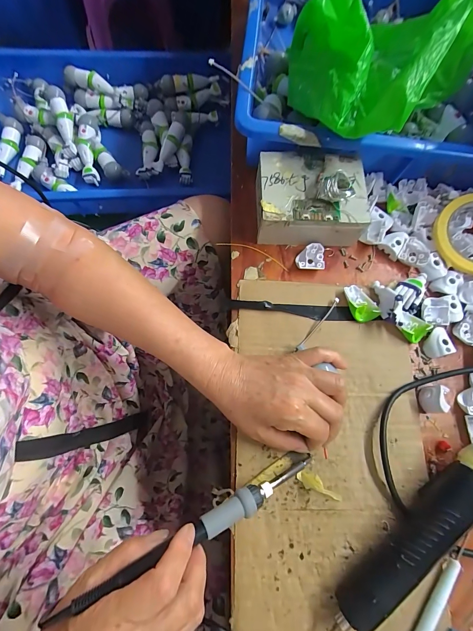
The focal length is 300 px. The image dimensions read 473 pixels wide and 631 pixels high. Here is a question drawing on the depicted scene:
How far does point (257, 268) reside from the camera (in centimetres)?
36.5

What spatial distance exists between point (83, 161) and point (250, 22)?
1.293 ft

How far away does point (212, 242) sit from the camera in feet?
1.387

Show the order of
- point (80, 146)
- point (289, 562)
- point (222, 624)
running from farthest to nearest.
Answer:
point (80, 146), point (222, 624), point (289, 562)

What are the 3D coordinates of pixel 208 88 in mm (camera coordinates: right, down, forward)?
(-65, -518, 692)

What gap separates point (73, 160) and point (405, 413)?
717 mm

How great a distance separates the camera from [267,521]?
0.286m

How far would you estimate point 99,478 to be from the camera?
0.384 meters

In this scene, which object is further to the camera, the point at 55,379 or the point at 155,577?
the point at 55,379

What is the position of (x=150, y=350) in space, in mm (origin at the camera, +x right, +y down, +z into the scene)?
(-83, 33, 293)

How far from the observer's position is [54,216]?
0.273m

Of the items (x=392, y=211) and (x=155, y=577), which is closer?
(x=155, y=577)

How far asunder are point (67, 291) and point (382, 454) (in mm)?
346

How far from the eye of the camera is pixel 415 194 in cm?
39.5

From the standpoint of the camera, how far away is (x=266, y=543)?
0.281 m

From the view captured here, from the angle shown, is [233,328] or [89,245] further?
[233,328]

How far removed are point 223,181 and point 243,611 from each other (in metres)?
0.623

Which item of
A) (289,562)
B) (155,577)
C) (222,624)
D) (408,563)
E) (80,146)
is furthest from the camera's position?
(80,146)

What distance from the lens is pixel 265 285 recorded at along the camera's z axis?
1.167 feet

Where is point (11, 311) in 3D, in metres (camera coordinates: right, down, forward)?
(-0.243, -0.005, 0.327)

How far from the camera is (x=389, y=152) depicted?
1.161 feet

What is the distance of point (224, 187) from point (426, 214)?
36.9 centimetres

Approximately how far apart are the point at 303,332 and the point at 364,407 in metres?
0.100
